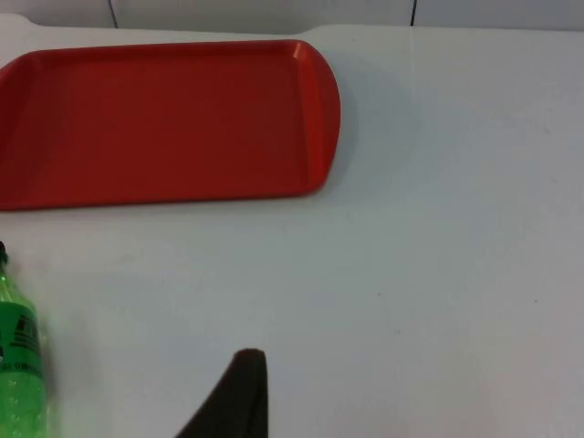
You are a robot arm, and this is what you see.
depth to the surface at (534, 46): 68 centimeters
the surface at (102, 378) distance from viewpoint: 42 centimeters
distance from camera to the surface at (535, 268): 47 centimeters
the surface at (239, 367) z-depth: 11 centimeters
dist the surface at (535, 268) to the surface at (63, 64): 57 centimeters
3D dist the surface at (71, 25) to the surface at (239, 367): 79 centimeters
dist the surface at (379, 366) to the surface at (534, 46): 48 centimeters
depth margin the surface at (63, 64) over the surface at (379, 366): 25 centimeters
